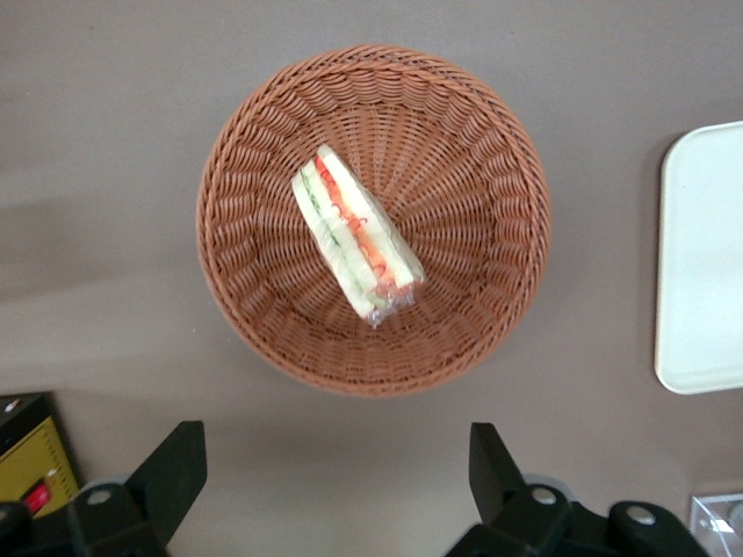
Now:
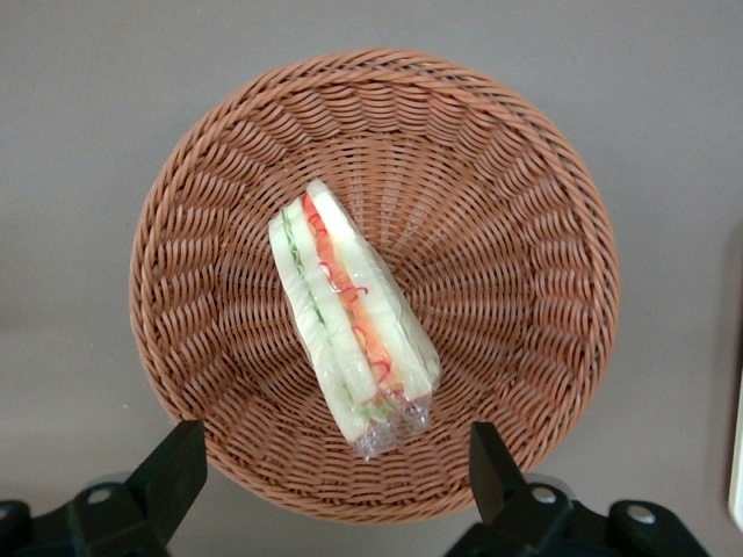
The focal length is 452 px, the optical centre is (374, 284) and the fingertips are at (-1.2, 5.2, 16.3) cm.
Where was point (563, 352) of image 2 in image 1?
[515, 259]
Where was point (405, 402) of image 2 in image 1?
[397, 288]
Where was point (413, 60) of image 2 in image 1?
[387, 51]
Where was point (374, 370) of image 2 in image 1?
[375, 271]
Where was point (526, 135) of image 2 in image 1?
[473, 100]
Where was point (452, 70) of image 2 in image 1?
[416, 56]
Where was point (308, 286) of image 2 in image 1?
[325, 221]
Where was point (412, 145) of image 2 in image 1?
[393, 112]
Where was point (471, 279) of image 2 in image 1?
[445, 210]
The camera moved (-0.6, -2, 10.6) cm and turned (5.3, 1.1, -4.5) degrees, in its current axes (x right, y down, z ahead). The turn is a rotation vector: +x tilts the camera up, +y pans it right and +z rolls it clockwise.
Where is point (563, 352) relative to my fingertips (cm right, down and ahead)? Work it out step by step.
In image 1: (515, 259)
Lens distortion: small
Corrected for the turn = (515, 259) rotated by (-5.3, -1.1, 4.5) degrees = (505, 312)
Parallax in x = 505 - 563 = -58 px
Pixels from centre = 505 - 374 = 131 px
Depth = (focal length * move right - pixels from centre * move ahead) / parallax = (452 * (-0.6) - 131 * 10.6) / (-58) = (-271.2 - 1388.6) / (-58) = -1659.8 / (-58) = 28.6 cm
Right of the camera = (x - centre x) * depth / focal length = (563 - 374) * 28.6 / 452 = 12.0 cm
Down from the camera = (y - centre y) * depth / focal length = (352 - 284) * 28.6 / 452 = 4.3 cm
From the fingertips = (right, down, depth) - fingertips = (12.0, 4.3, 28.6) - (-1.2, 5.2, 16.3) = (13.2, -0.9, 12.3) cm
Would the fingertips close on that exact spot? no
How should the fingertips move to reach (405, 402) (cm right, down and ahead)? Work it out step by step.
In image 1: (397, 288)
Lens distortion: small
Corrected for the turn = (397, 288) rotated by (-5.3, -1.1, 4.5) degrees = (386, 331)
Parallax in y = 331 - 402 = -71 px
Pixels from centre = 331 - 284 = 47 px
Depth = (focal length * move down - pixels from centre * move ahead) / parallax = (452 * (-2) - 47 * 10.6) / (-71) = (-904 - 498.2) / (-71) = -1402.2 / (-71) = 19.7 cm
Right of the camera = (x - centre x) * depth / focal length = (405 - 374) * 19.7 / 452 = 1.4 cm
Down from the camera = (y - centre y) * depth / focal length = (402 - 284) * 19.7 / 452 = 5.1 cm
From the fingertips = (right, down, depth) - fingertips = (1.4, 5.1, 19.7) - (-1.2, 5.2, 16.3) = (2.6, -0.1, 3.4) cm
Would the fingertips close on that exact spot? no
